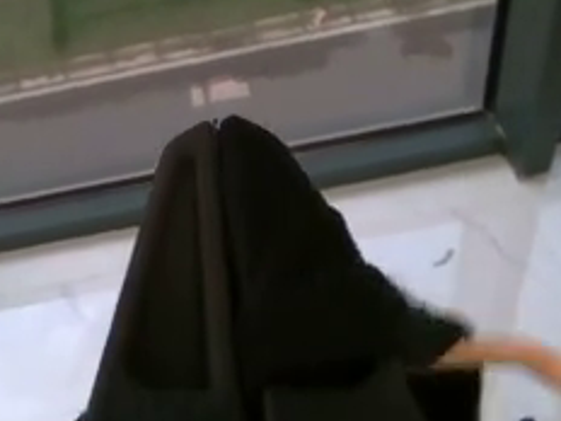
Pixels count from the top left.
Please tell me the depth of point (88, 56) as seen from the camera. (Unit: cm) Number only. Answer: 143.9
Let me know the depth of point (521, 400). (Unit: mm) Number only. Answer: 1392
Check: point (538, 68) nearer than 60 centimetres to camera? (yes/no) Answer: no
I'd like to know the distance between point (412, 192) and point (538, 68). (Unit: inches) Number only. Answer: 13.3
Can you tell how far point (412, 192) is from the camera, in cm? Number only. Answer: 169.5
